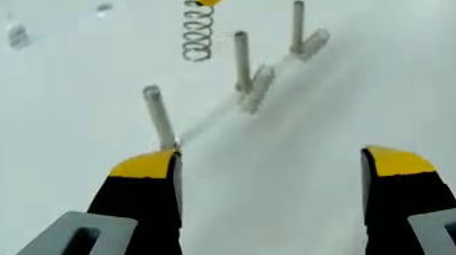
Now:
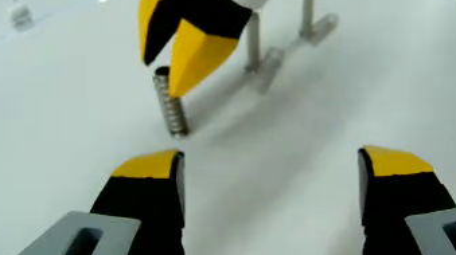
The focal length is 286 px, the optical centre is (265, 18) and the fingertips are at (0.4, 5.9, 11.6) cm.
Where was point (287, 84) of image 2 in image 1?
[277, 101]
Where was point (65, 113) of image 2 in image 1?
[61, 129]
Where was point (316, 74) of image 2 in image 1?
[307, 90]
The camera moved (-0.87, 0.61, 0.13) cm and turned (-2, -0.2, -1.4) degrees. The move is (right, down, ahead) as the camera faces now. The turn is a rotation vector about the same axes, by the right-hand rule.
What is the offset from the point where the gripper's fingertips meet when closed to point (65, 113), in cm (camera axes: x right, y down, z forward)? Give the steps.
In image 1: (61, 129)
Lens distortion: too large to triangulate
Depth ~ 19.6 cm
Right of the camera ~ -17.6 cm
Down from the camera ~ 8.3 cm
From the fingertips = (right, down, depth) - fingertips = (-17.6, 8.3, 19.6) - (0.4, 5.9, 11.6) = (-18.0, 2.4, 8.0) cm
Between the fingers? no
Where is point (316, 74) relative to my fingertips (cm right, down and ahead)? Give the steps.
In image 1: (307, 90)
Lens distortion: small
With the camera's turn undone = (307, 90) rotated by (2, 0.2, 1.4) degrees = (306, 81)
Parallax in x = 306 - 316 = -10 px
Pixels from centre = 306 - 265 = 41 px
Depth = (focal length * move right - pixels from centre * move ahead) / parallax = (286 * (-0.87) - 41 * 0.13) / (-10) = (-248.82 - 5.33) / (-10) = -254.15 / (-10) = 25.4 cm
Right of the camera ~ 4.7 cm
Down from the camera ~ 5.1 cm
From the fingertips = (right, down, depth) - fingertips = (4.7, 5.1, 25.4) - (0.4, 5.9, 11.6) = (4.3, -0.8, 13.8) cm
Between the fingers? no
